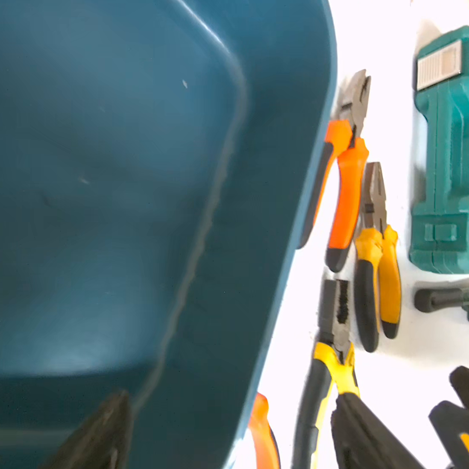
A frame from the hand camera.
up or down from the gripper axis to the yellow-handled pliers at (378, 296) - down
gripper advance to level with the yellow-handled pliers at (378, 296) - 16.0 centimetres
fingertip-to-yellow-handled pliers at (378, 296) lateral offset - right 13.8 centimetres
